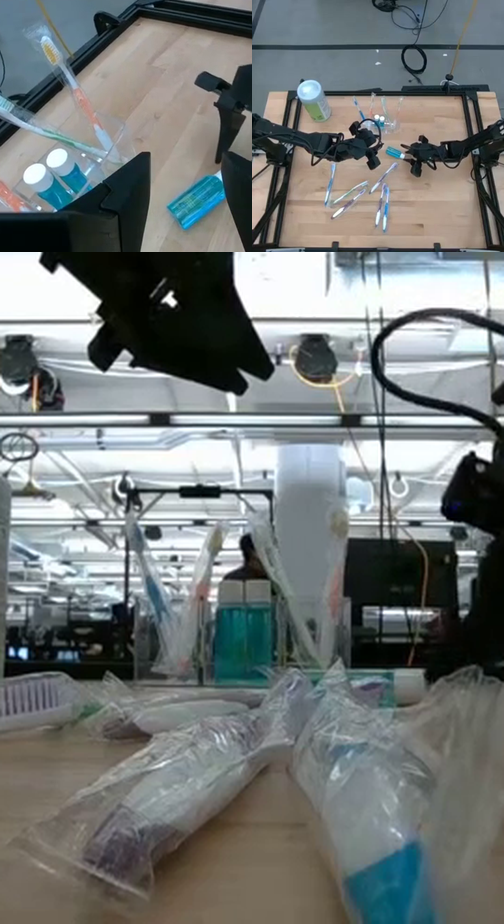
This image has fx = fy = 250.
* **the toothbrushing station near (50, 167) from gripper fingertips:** 184mm
